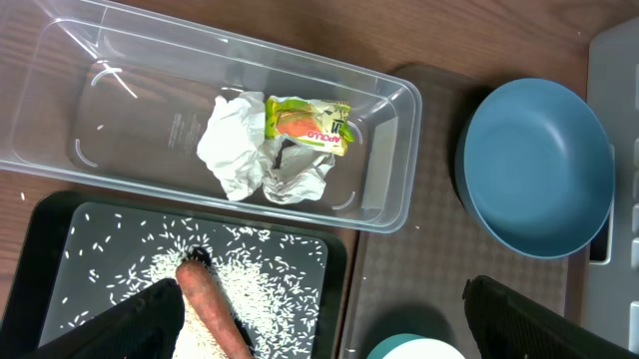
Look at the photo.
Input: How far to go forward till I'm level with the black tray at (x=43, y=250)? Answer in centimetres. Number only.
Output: 15.6
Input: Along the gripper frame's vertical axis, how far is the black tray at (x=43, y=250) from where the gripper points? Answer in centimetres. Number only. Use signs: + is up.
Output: -10.9
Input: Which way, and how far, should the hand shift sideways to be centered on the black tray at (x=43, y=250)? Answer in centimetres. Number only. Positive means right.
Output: -24.6
